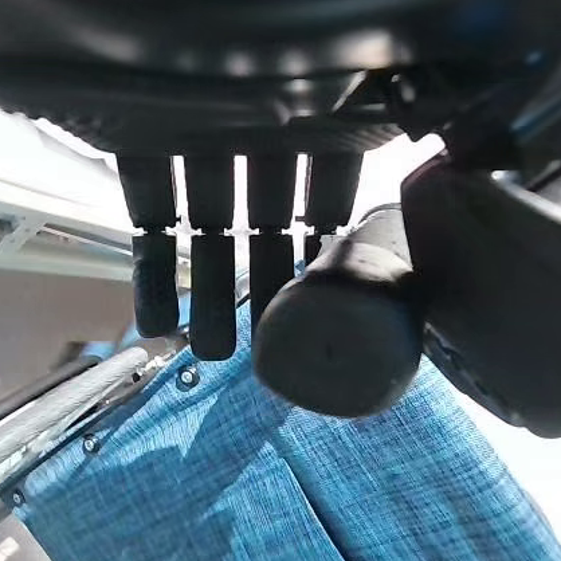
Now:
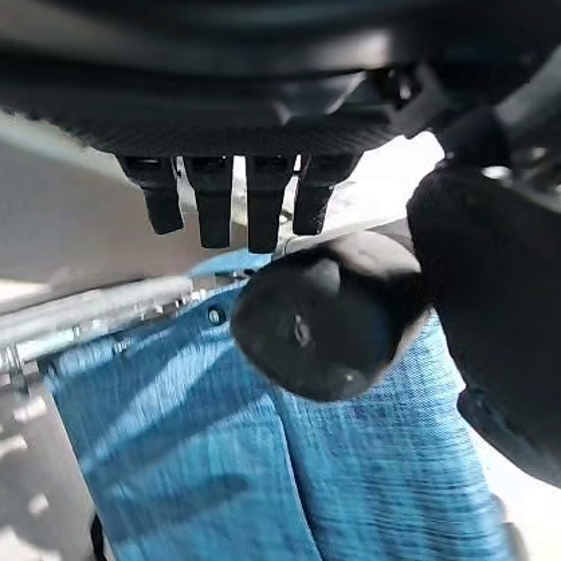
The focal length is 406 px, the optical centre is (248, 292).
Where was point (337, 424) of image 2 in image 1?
[343, 445]
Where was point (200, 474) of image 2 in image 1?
[218, 551]
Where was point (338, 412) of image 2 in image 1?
[340, 432]
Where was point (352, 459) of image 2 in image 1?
[367, 476]
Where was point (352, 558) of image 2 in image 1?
out of view
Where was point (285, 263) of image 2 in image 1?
moved
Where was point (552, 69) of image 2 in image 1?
on the gripper
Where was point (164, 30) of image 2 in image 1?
on the gripper
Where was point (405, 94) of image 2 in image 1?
on the gripper
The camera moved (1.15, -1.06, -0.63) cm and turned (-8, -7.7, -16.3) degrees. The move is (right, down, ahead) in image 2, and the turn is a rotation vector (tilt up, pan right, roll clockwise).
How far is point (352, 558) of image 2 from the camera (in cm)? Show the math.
Same point in image 1: out of view, so can't triangulate
Depth ~ 25.6 cm
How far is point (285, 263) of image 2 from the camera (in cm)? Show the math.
Same point in image 1: it moved, so can't triangulate
Depth ~ 8.9 cm
